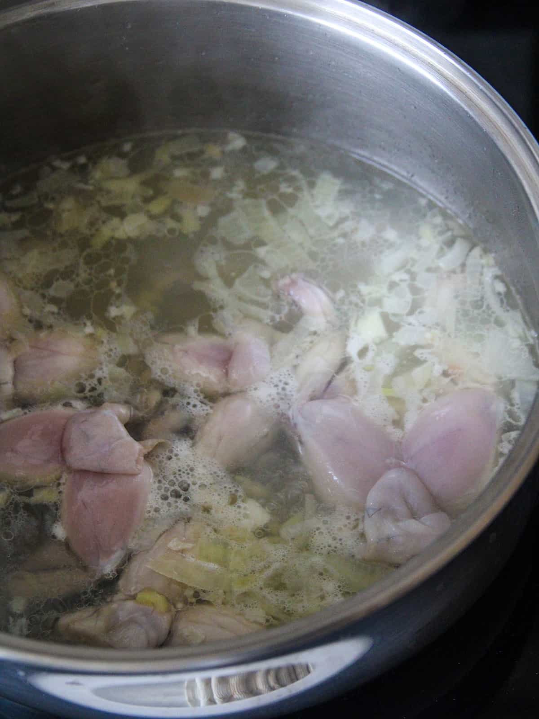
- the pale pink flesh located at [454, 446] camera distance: 486mm
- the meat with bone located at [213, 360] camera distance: 526mm
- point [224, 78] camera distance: 586mm
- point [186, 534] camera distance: 474mm
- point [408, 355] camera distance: 538mm
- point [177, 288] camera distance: 564mm
